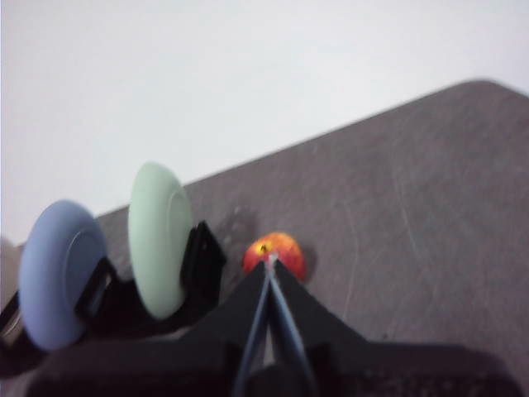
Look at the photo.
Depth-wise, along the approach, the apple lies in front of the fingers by 0.281 m.
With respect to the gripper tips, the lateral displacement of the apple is 0.009 m to the right.
